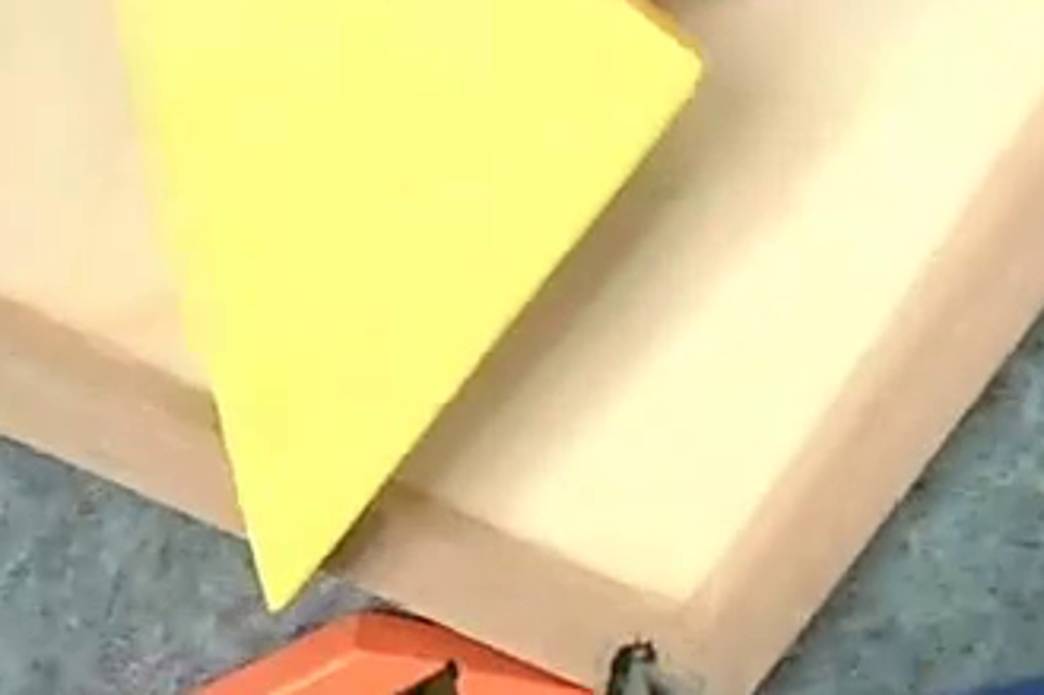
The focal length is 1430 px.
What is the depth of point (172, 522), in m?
0.160
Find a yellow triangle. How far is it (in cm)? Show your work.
Position in the image: (369, 96)
Opposite edges: (152, 180), (693, 54)
Size in pixels = sqrt((693 - 152)**2 + (180 - 54)**2) = 555 px
Actual size ~ 4.9 cm
Depth = focal length * actual size / size in pixels = 1430 * 4.9 / 555 = 12.6 cm
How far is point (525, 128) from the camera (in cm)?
12.0
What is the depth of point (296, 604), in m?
0.166
